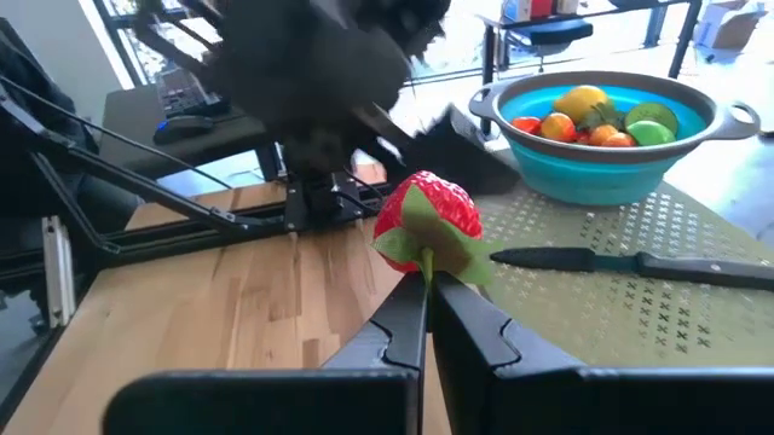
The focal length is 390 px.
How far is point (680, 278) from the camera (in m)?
0.291
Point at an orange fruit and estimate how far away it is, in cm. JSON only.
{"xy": [606, 131], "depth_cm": 37.2}
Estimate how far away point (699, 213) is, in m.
0.346
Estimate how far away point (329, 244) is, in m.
0.608
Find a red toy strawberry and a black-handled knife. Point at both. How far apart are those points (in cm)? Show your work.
Red toy strawberry: pixel (428, 224), depth: about 10.7 cm
Black-handled knife: pixel (716, 272), depth: about 28.2 cm
Offset in the image plane: about 22.9 cm
Depth offset = 28.2 - 10.7 = 17.5 cm
Distance = sqrt(offset in the image plane^2 + depth offset^2) = sqrt(22.9^2 + 17.5^2) = 28.8 cm
